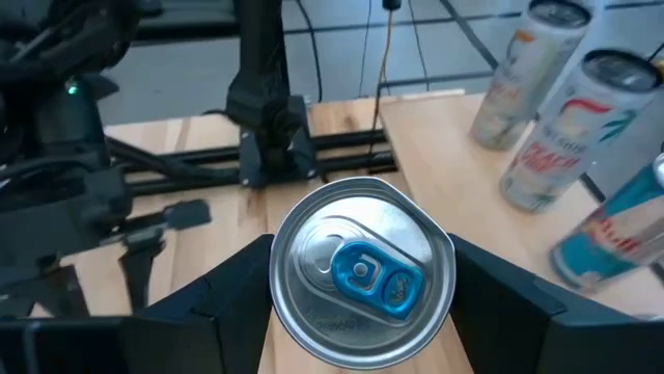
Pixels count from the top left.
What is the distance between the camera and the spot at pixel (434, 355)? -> Its depth is about 40.7 centimetres.
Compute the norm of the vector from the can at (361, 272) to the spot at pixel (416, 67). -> Looks like 229.8 centimetres.
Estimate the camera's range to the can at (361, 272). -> Approximately 8.6 centimetres.
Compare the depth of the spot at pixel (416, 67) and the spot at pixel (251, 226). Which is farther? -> The spot at pixel (416, 67), I'd say.
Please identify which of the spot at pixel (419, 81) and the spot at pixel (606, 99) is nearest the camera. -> The spot at pixel (606, 99), it seems.
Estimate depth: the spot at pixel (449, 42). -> I'd say 234.5 centimetres.
